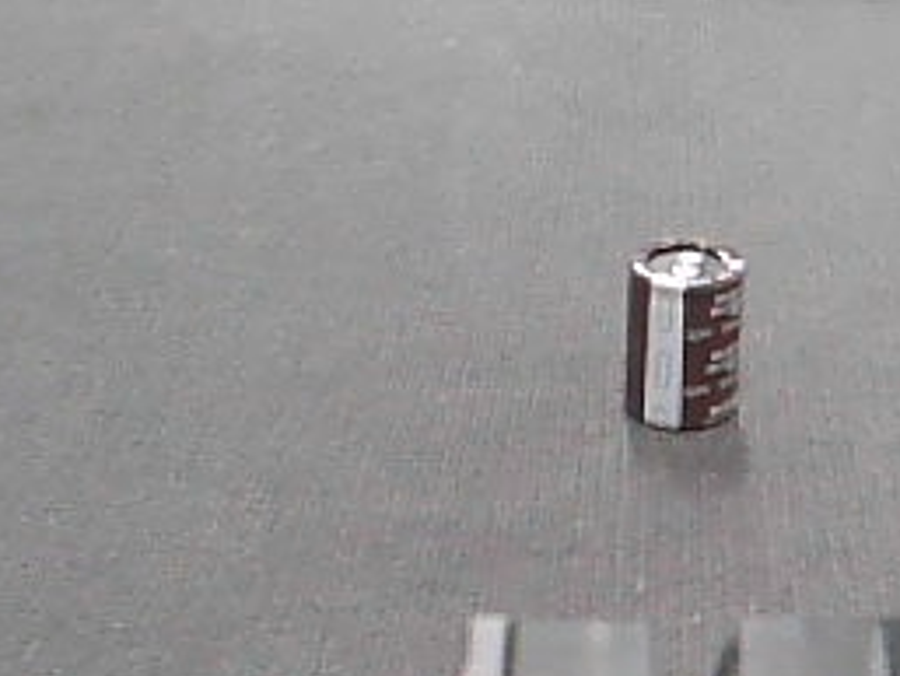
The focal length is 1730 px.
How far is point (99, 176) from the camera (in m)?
0.56
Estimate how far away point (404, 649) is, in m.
0.36
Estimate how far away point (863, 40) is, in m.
0.75
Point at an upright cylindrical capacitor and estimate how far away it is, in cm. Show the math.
Pixel: (684, 341)
Edge pixels: (684, 243), (684, 429)
Size in pixels = 429 - 243 = 186 px
Real size ≈ 4.7 cm
Depth = focal length * real size / size in pixels = 1730 * 4.7 / 186 = 43.7 cm
